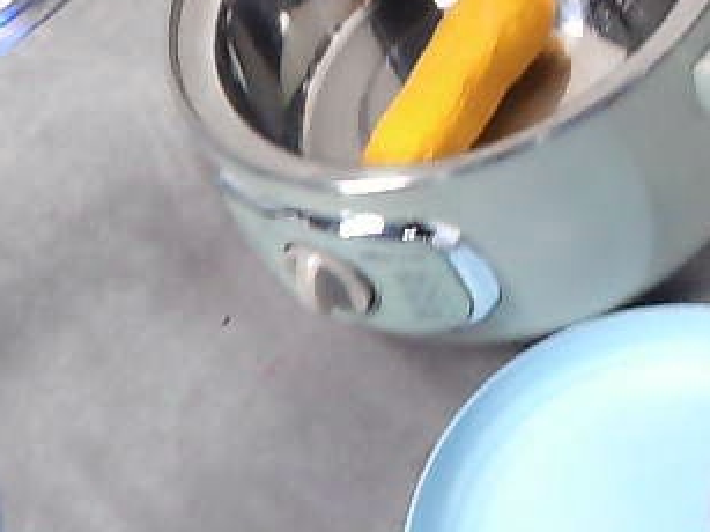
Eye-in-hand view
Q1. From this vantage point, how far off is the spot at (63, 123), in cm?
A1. The camera is 66.2 centimetres from the spot at (63, 123).

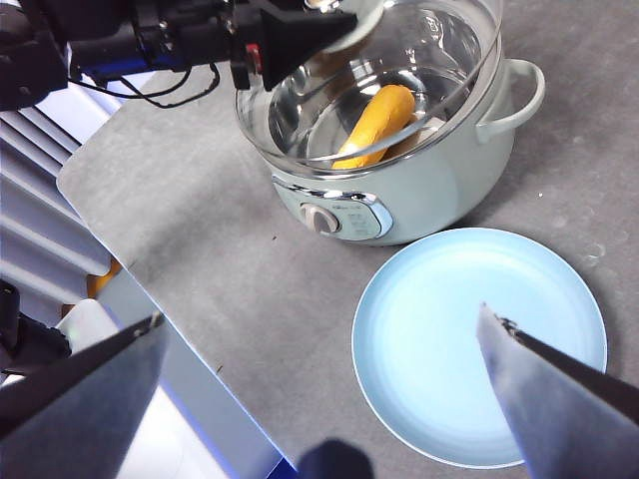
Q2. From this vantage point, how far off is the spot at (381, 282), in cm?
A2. The camera is 42.8 centimetres from the spot at (381, 282).

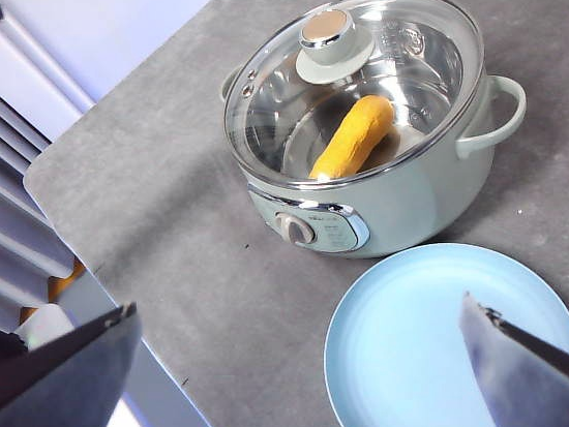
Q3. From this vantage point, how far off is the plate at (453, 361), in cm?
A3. The camera is 37.4 centimetres from the plate at (453, 361).

